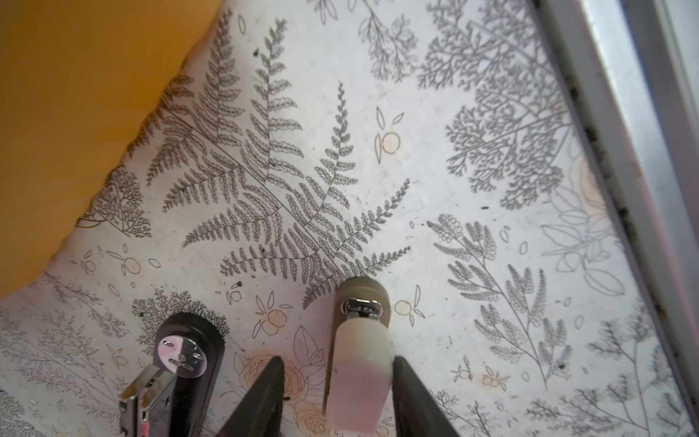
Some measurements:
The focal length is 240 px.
real distance the surface at (115,391) to the surface at (442,166): 245 mm
the surface at (64,260) vs the surface at (115,391) farther: the surface at (115,391)
range the surface at (86,389) to the surface at (411,25): 281 mm
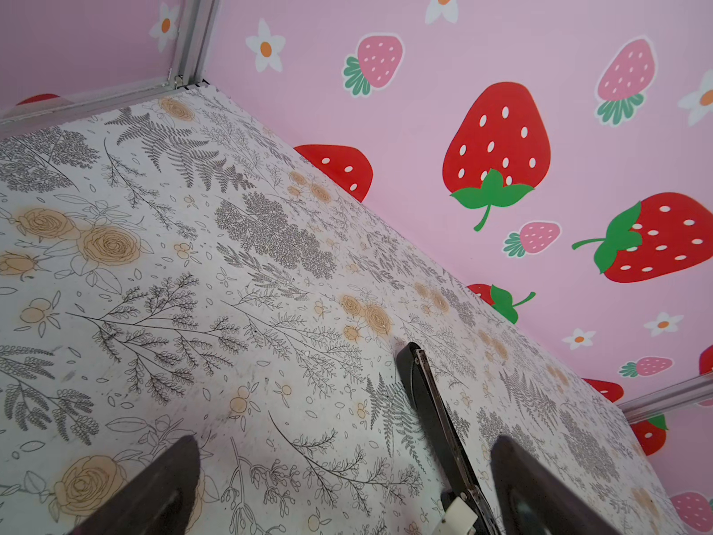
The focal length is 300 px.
real distance the surface at (317,429) to the surface at (579,103): 558 mm
the surface at (600,246) vs the surface at (579,103) farther: the surface at (600,246)
range the surface at (600,246) to the surface at (309,366): 597 mm
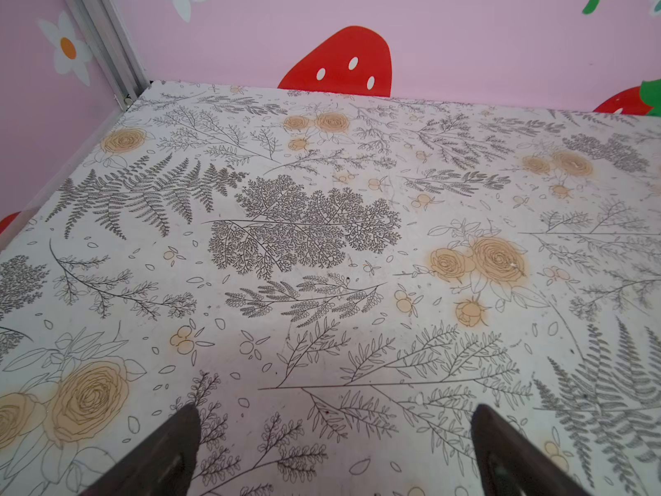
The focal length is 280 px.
real distance the surface at (186,267) to the surface at (123,467): 154 mm
the surface at (186,267) vs the surface at (457,340) farther: the surface at (186,267)
range the surface at (457,340) to the surface at (410,416): 55 mm
